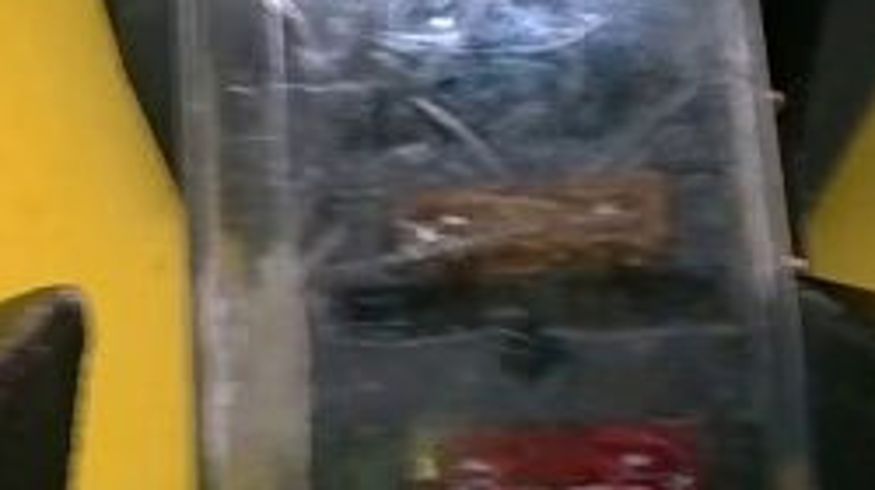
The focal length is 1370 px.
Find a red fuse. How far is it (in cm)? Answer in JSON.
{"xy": [610, 467], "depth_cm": 9.3}
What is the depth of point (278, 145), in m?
0.104
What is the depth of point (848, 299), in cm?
9.4
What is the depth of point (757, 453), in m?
0.092
